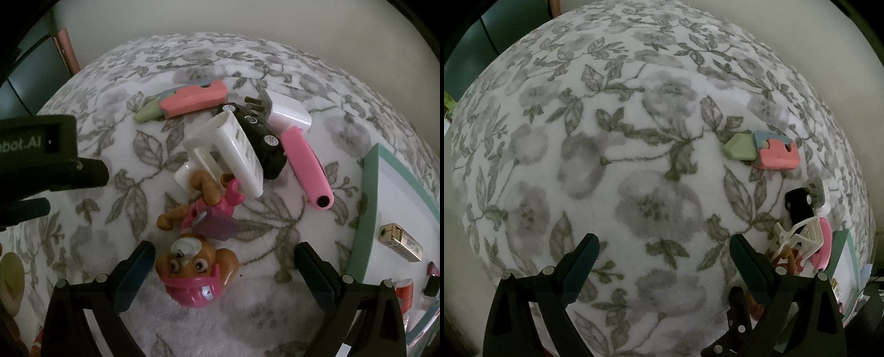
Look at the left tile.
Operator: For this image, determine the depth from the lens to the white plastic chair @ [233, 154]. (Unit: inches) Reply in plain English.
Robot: From the lens, the white plastic chair @ [233, 154] is about 3.4 inches away.
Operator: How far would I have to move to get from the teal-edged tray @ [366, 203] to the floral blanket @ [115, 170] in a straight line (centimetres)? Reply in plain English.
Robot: The 3D distance between the teal-edged tray @ [366, 203] and the floral blanket @ [115, 170] comes to 22.7 centimetres.
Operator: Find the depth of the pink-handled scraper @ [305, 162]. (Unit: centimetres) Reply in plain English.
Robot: In camera coordinates, the pink-handled scraper @ [305, 162] has a depth of 8.9 centimetres.
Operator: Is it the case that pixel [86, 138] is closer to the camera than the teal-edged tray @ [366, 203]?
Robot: no
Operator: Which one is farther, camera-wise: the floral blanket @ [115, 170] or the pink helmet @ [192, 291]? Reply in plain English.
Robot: In this photo, of the floral blanket @ [115, 170] and the pink helmet @ [192, 291], the more distant one is the floral blanket.
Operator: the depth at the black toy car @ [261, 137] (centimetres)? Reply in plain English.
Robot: In camera coordinates, the black toy car @ [261, 137] has a depth of 10.7 centimetres.
